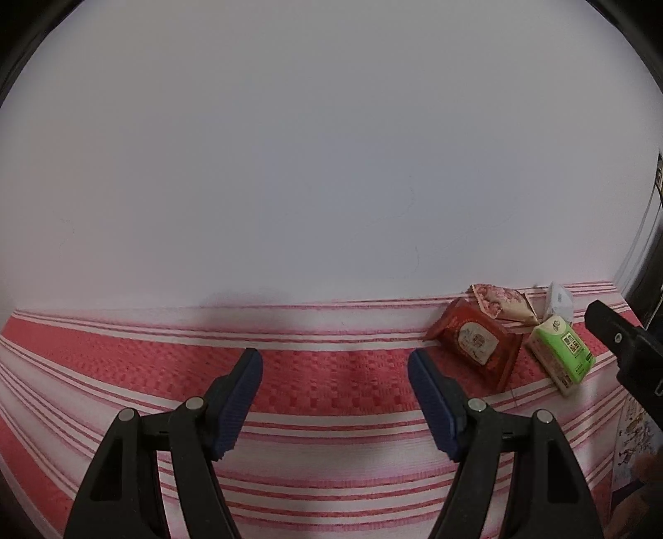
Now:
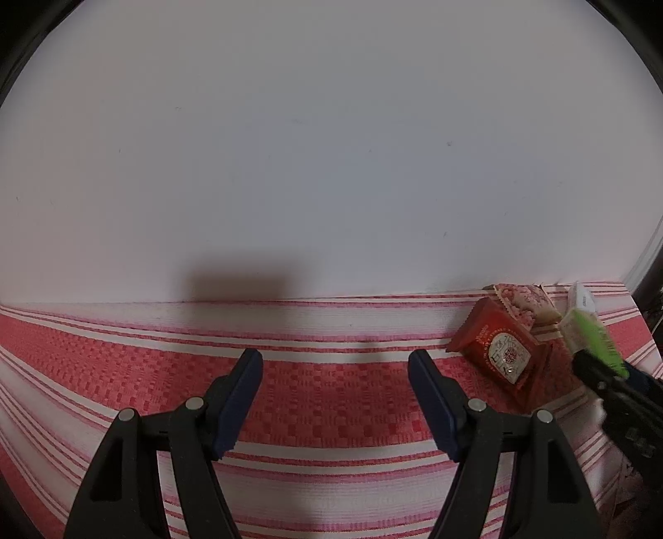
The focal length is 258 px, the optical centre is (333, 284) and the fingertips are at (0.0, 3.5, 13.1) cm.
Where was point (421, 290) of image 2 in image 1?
[403, 295]
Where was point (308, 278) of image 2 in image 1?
[304, 286]
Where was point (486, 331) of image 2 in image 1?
[455, 321]
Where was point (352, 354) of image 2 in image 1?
[343, 344]
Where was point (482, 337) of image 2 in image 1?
[451, 326]
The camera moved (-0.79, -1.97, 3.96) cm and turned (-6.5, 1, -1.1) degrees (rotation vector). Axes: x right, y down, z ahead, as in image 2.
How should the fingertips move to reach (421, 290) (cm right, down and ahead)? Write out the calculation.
Match in image 1: (403, 295)
Lens distortion: small
Without the rotation = (403, 295) rotated by (6.5, -1, 1.1) degrees = (398, 267)
Disparity in x = 398 - 421 = -23 px
Pixels from centre = 398 - 333 = 65 px
Depth = (focal length * move right - pixels from centre * move ahead) / disparity = (258 * (-0.79) - 65 * 3.96) / (-23) = (-203.82 - 257.4) / (-23) = -461.22 / (-23) = 20.1 cm
Right of the camera ≈ 7.1 cm
Down from the camera ≈ 0.4 cm
From the fingertips = (right, down, depth) - fingertips = (7.1, 0.4, 20.1) - (0.0, 3.5, 13.1) = (7.1, -3.1, 7.0) cm
Is that point where the fingertips would close? no
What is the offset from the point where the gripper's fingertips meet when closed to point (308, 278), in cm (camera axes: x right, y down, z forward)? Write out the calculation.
Match in image 1: (304, 286)
Lens distortion: small
Without the rotation = (304, 286) rotated by (6.5, -1, 1.1) degrees = (299, 256)
Disparity in y = 256 - 278 = -22 px
Pixels from centre = 256 - 284 = -28 px
Depth = (focal length * move down - pixels from centre * move ahead) / disparity = (258 * (-1.97) - (-28) * 3.96) / (-22) = (-508.26 - (-110.88)) / (-22) = -397.38 / (-22) = 18.1 cm
Right of the camera = (x - centre x) * depth / focal length = (308 - 333) * 18.1 / 258 = -1.8 cm
Down from the camera = (y - centre y) * depth / focal length = (278 - 284) * 18.1 / 258 = -0.4 cm
From the fingertips = (right, down, depth) - fingertips = (-1.8, -0.4, 18.1) - (0.0, 3.5, 13.1) = (-1.8, -3.9, 5.0) cm
Is that point where the fingertips would close? no
